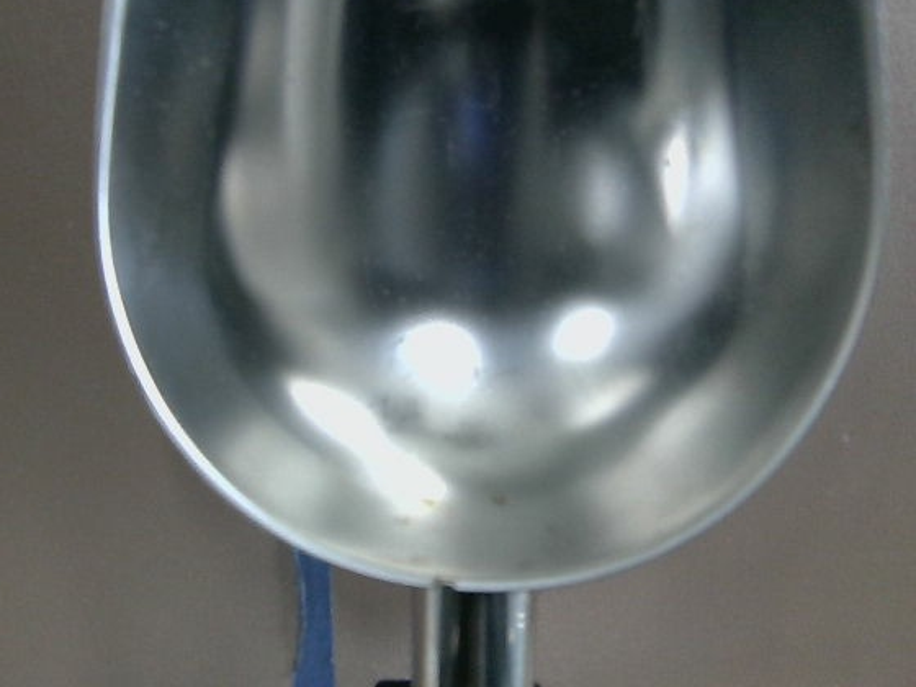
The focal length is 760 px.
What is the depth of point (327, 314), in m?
0.125
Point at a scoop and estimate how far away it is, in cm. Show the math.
Pixel: (488, 223)
Edge pixels: (116, 320), (857, 320)
Span in pixels = 857 - 116 = 741 px
Actual span ≈ 11.3 cm
Depth = focal length × actual span / span in pixels = 760 × 11.3 / 741 = 11.6 cm
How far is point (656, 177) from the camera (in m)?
0.127
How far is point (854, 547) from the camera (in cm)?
18.1
